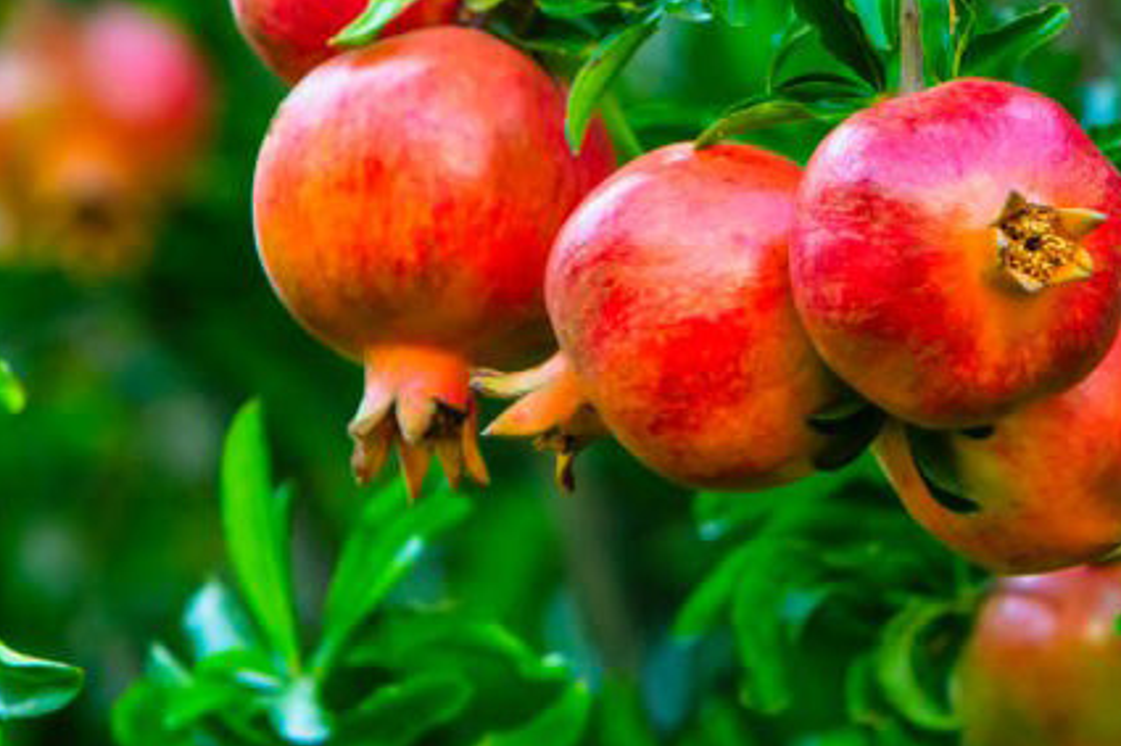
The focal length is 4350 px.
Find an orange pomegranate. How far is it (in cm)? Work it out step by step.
Location: (418, 228)
Edges: (412, 491), (433, 27)
Apparent size = √((433 - 412)² + (491 - 27)²) = 464 px
Real size ≈ 10.0 cm
Distance from the camera = focal length · real size / apparent size = 4350 · 10.0 / 464 = 93.8 cm
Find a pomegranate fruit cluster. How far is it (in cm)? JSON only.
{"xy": [705, 254], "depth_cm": 88.5}
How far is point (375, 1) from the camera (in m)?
0.937
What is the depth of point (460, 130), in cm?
92.6
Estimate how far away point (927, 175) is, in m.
0.854
